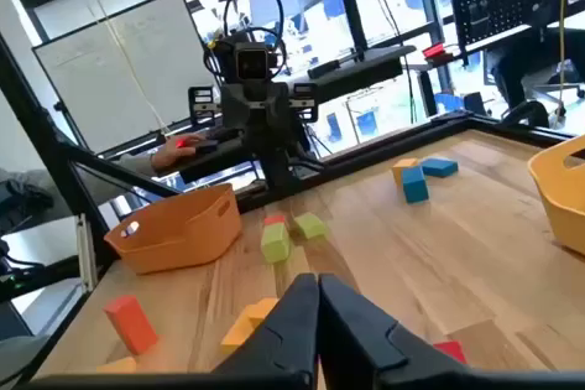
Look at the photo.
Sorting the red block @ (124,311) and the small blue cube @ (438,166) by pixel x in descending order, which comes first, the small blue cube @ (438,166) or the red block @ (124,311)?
the small blue cube
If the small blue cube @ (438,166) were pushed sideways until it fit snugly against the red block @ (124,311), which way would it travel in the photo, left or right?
left
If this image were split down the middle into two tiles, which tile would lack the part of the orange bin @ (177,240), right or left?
right
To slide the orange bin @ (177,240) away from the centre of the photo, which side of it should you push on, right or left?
right
